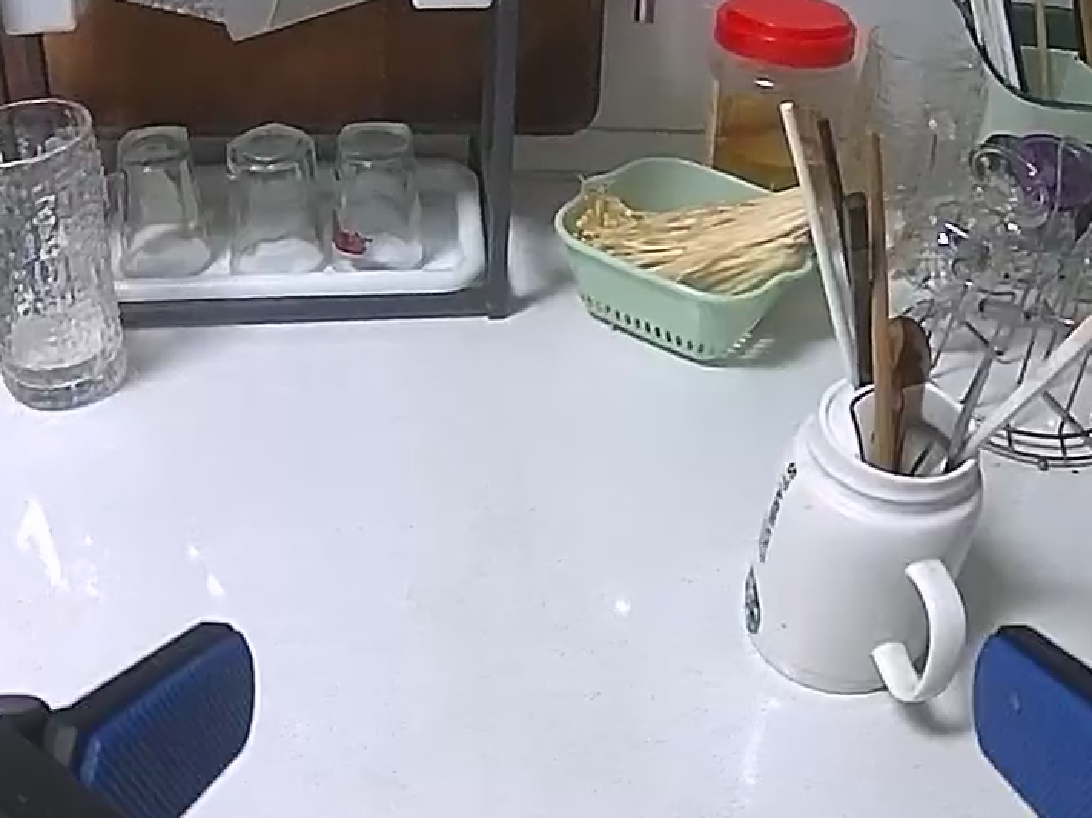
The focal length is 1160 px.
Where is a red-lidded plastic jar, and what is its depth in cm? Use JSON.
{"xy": [776, 46], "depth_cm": 69.8}
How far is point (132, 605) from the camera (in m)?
0.496
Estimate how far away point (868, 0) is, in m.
0.778
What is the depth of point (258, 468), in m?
0.578
